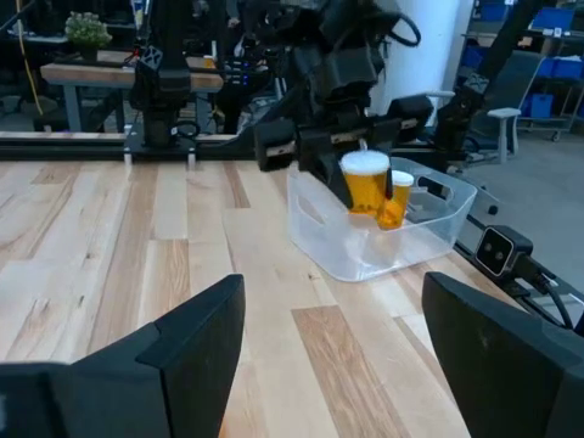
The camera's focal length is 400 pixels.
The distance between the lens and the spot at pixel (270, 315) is thirty-six centimetres.
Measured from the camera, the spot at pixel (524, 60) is two hundred seventy centimetres away.
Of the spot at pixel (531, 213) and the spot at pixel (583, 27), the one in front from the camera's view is the spot at pixel (531, 213).
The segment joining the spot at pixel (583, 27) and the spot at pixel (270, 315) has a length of five hundred five centimetres.
